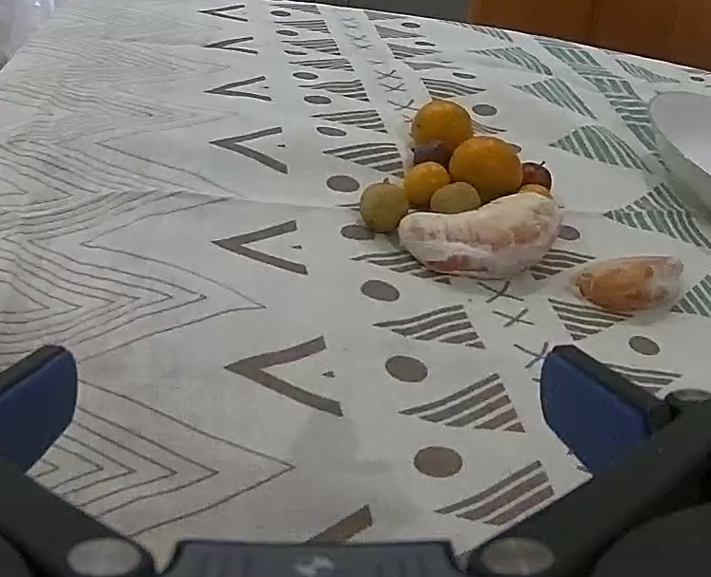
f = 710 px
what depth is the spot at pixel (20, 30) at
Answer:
148.5 cm.
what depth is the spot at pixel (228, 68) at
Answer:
48.3 cm.
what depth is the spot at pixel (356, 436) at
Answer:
25.7 cm.
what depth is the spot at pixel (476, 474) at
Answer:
25.2 cm.
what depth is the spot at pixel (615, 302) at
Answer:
34.4 cm.
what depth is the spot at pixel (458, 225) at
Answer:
34.9 cm.
